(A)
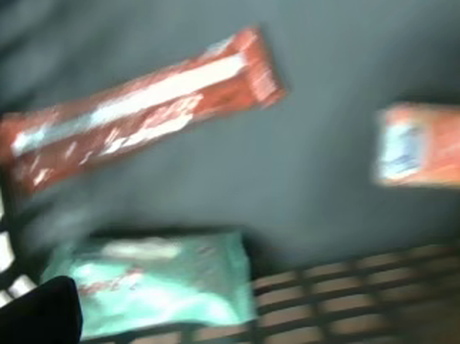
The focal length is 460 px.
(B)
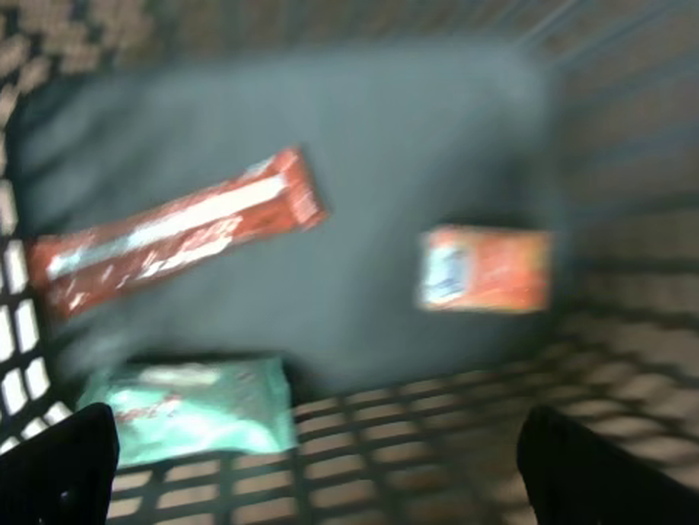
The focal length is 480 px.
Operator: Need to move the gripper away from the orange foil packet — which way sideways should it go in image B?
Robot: right
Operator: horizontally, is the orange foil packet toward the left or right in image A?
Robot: left
